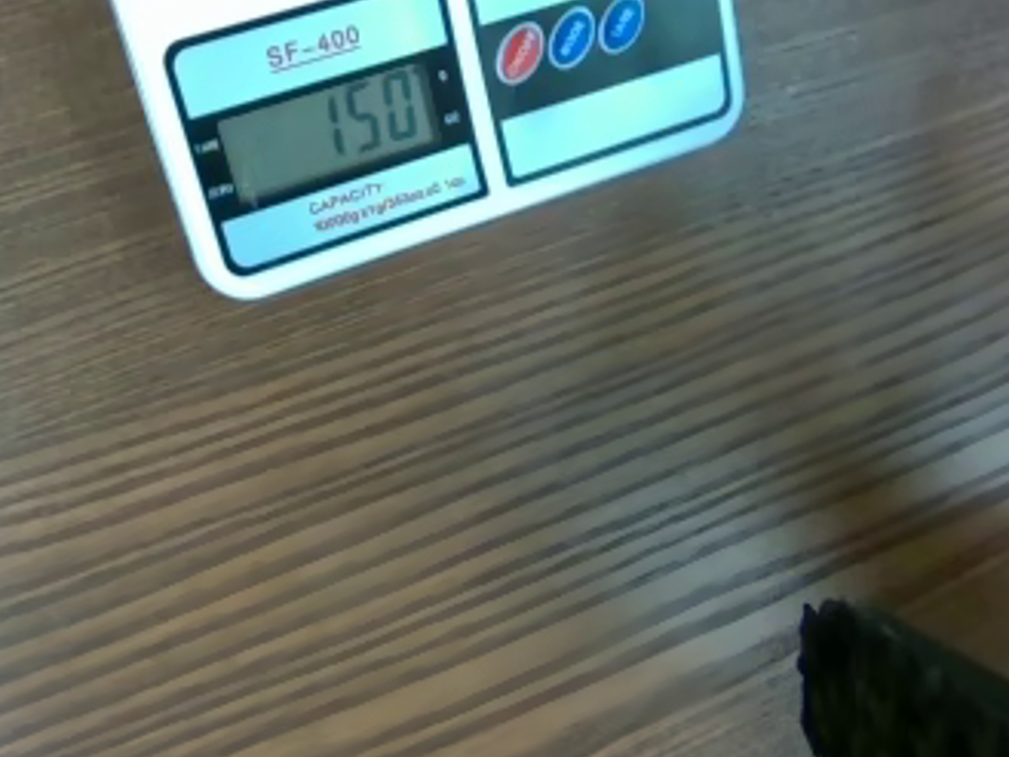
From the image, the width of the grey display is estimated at 2 centimeters.
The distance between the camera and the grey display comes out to 24 centimeters.
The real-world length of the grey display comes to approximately 5 centimeters.
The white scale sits 24 centimeters from the camera.
